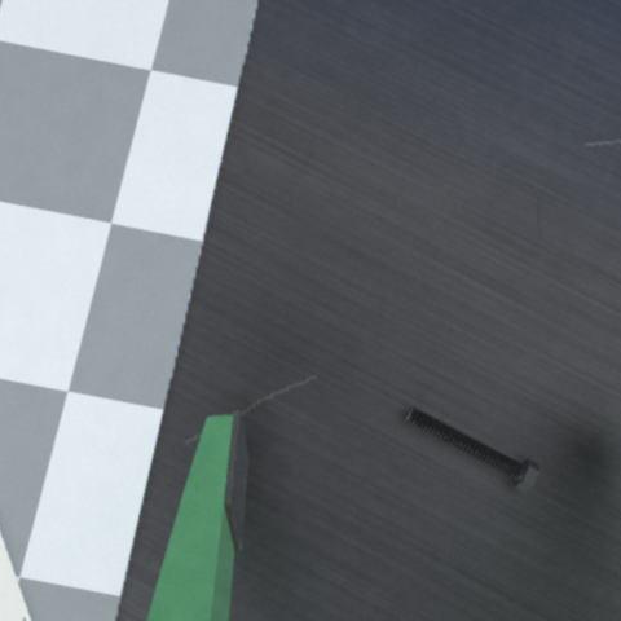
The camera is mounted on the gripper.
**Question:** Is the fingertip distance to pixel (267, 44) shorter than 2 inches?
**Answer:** no

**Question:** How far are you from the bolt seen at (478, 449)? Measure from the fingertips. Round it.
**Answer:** 1 centimetre

